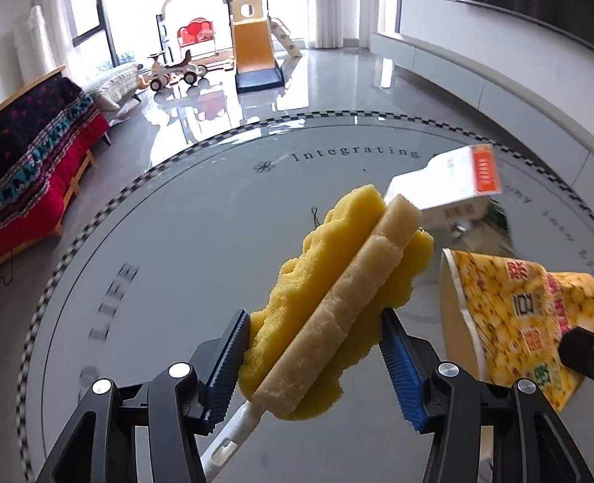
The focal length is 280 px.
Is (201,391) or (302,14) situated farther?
(302,14)

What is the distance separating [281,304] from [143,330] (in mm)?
153

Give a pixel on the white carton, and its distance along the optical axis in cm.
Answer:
(447, 187), 18.3 cm

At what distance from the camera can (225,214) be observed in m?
0.276

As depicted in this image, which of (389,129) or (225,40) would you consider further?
(225,40)

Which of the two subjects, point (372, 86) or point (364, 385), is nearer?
point (364, 385)

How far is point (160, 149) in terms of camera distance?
1.300 m

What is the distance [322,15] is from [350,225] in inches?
133.75

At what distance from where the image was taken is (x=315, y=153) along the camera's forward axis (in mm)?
343

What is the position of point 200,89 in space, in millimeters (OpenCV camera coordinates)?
(-829, -1283, 1996)

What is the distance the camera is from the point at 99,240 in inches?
10.49

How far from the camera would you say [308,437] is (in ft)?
0.462

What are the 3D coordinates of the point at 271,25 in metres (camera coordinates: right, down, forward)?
(-0.283, -2.094, 2.103)

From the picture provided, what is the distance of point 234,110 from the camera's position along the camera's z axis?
155.5cm

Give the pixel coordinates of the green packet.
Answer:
(501,221)

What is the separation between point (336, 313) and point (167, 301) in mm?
166

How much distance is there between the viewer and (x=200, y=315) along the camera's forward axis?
20.2 centimetres

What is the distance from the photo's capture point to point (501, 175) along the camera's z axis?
12.09 inches

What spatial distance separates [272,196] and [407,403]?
9.67 inches
